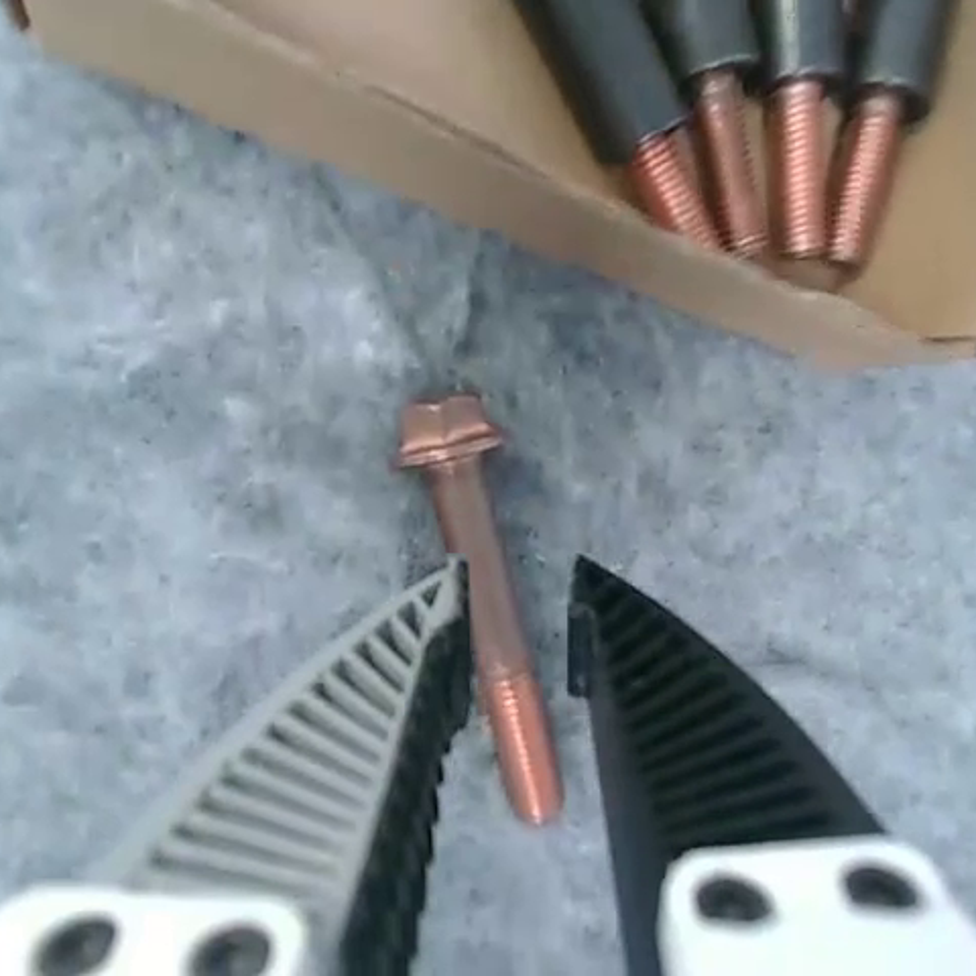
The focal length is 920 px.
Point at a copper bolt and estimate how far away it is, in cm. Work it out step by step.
Location: (470, 529)
Opposite edges: (441, 399), (514, 812)
Span in pixels = √((514 − 441)² + (812 − 399)²) = 419 px
Physical span ≈ 6.6 cm
Depth = focal length × physical span ÷ span in pixels = 920 × 6.6 ÷ 419 = 14.5 cm
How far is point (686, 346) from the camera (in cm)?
14.8
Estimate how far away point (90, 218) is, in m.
0.124
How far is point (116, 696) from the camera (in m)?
0.131
